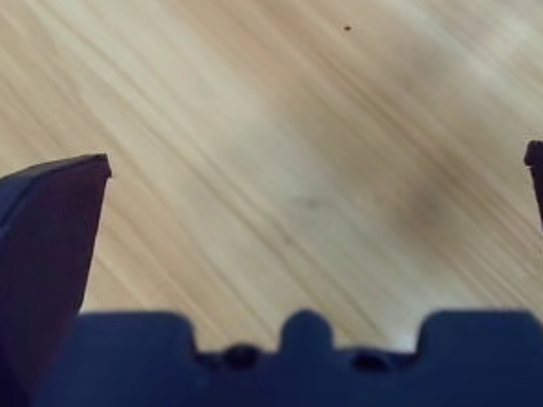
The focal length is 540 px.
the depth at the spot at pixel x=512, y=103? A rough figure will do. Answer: Around 10 in
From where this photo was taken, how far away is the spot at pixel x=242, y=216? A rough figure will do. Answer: Around 10 in
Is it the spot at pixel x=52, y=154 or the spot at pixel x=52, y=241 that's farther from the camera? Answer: The spot at pixel x=52, y=154
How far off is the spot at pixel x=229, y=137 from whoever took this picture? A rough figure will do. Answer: Around 11 in
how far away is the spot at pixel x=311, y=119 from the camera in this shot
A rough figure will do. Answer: Around 10 in
